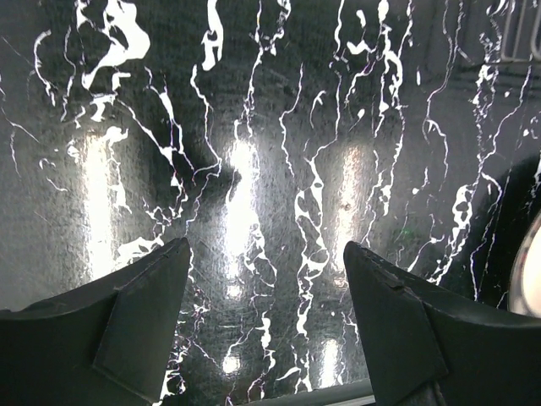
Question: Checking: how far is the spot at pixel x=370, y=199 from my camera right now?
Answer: The camera sees the spot at pixel x=370, y=199 at a depth of 282 millimetres.

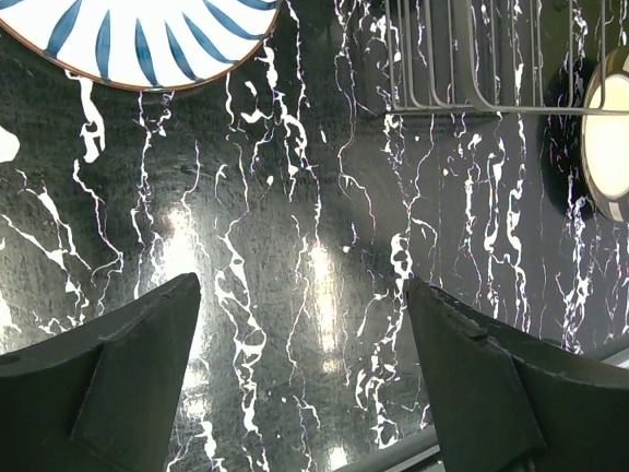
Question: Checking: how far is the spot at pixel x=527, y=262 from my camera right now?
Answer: The camera sees the spot at pixel x=527, y=262 at a depth of 501 millimetres.

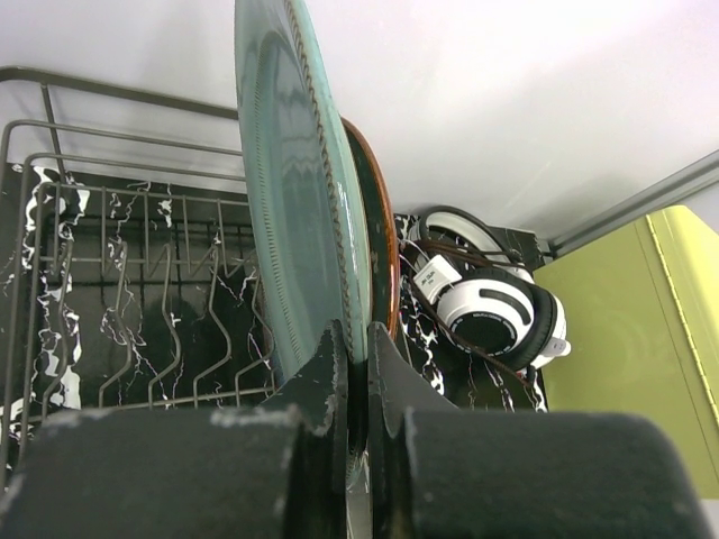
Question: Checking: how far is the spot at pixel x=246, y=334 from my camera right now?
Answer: The camera sees the spot at pixel x=246, y=334 at a depth of 381 millimetres.

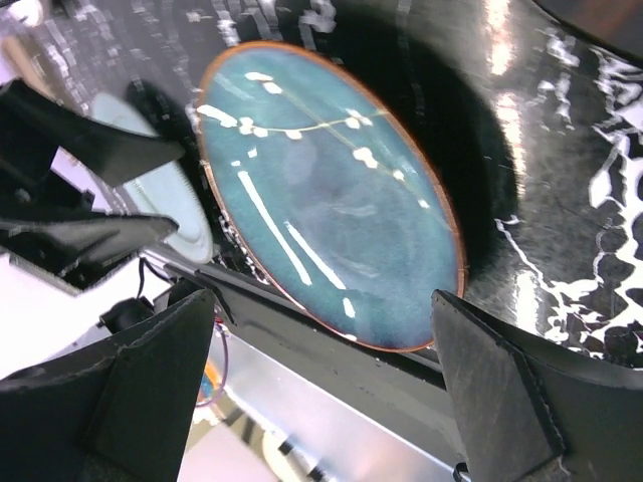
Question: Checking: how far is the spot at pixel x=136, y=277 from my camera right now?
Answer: The camera sees the spot at pixel x=136, y=277 at a depth of 897 millimetres.

